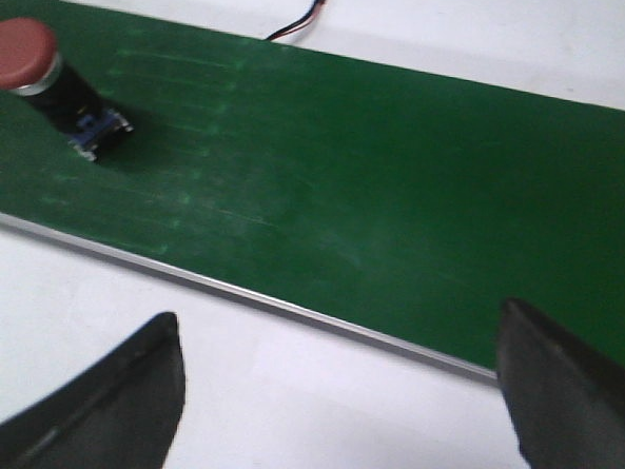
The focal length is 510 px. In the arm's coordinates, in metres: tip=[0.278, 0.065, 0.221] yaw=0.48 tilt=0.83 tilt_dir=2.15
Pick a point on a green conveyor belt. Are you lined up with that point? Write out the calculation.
Green conveyor belt: at (387, 199)
Spot straight below the gripper: (383, 416)
Gap right in the picture ~ 0.012 m
Gap up in the picture ~ 0.097 m
Picture right, in the arm's axes = (cos(yaw), sin(yaw)) = (cos(0.48), sin(0.48)) = (0.887, 0.462)
Picture up, in the arm's axes = (-sin(yaw), cos(yaw)) = (-0.462, 0.887)
Move = gap right * picture right + gap up * picture up = 0.012 * (0.887, 0.462) + 0.097 * (-0.462, 0.887) = (-0.034, 0.092) m
New position = tip + move = (0.278, 0.065) + (-0.034, 0.092) = (0.244, 0.157) m
Length of the move = sqrt((-0.034)**2 + 0.092**2) = 0.098 m
Lined up (within 0.02 m)? 0.098 >= 0.02, so no
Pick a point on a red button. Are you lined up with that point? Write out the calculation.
Red button: at (26, 39)
Spot straight below the gripper: (383, 416)
Gap right in the picture ~ -0.138 m
Gap up in the picture ~ 0.148 m
Picture right, in the arm's axes = (cos(yaw), sin(yaw)) = (cos(0.48), sin(0.48)) = (0.887, 0.462)
Picture up, in the arm's axes = (-sin(yaw), cos(yaw)) = (-0.462, 0.887)
Move = gap right * picture right + gap up * picture up = -0.138 * (0.887, 0.462) + 0.148 * (-0.462, 0.887) = (-0.191, 0.068) m
New position = tip + move = (0.278, 0.065) + (-0.191, 0.068) = (0.087, 0.133) m
Length of the move = sqrt((-0.191)**2 + 0.068**2) = 0.203 m
Lined up (within 0.02 m)? 0.203 >= 0.02, so no
